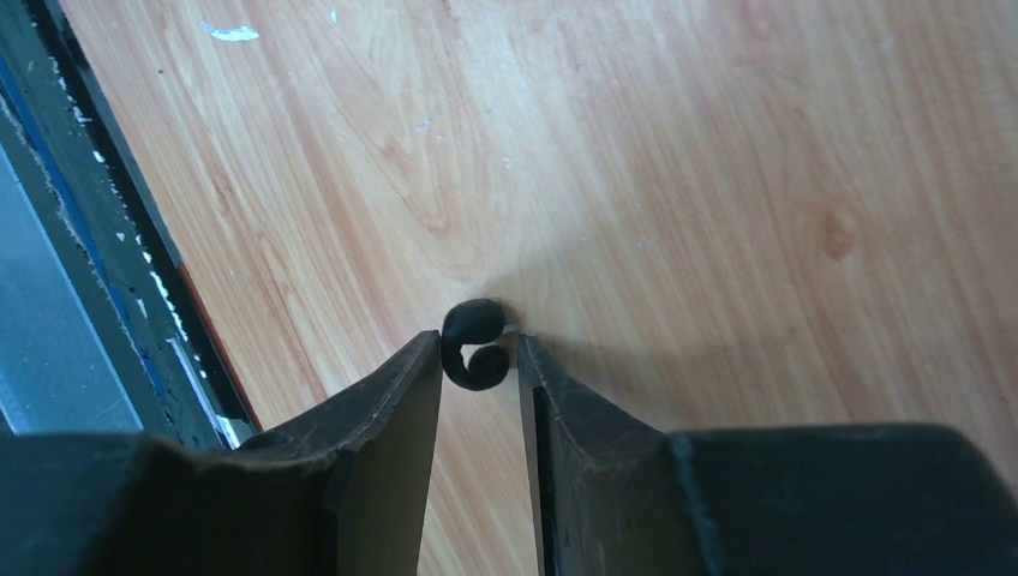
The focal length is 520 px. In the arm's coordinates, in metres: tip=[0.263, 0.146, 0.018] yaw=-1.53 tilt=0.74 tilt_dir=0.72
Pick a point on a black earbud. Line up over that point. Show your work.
Black earbud: pixel (475, 321)
Spot straight below the gripper: (483, 347)
Offset right in the picture ≈ -0.001 m
Offset up in the picture ≈ 0.009 m
Picture right, in the arm's axes = (cos(yaw), sin(yaw)) = (cos(-1.53), sin(-1.53)) = (0.041, -0.999)
Picture up, in the arm's axes = (-sin(yaw), cos(yaw)) = (0.999, 0.041)
Move = offset right × picture right + offset up × picture up = -0.001 × (0.041, -0.999) + 0.009 × (0.999, 0.041) = (0.009, 0.001) m
New position = tip + move = (0.263, 0.146) + (0.009, 0.001) = (0.272, 0.147) m
Distance to move = √(0.009² + 0.001²) = 0.009 m
Lined up already (within 0.02 m)? 0.009 < 0.02, so yes
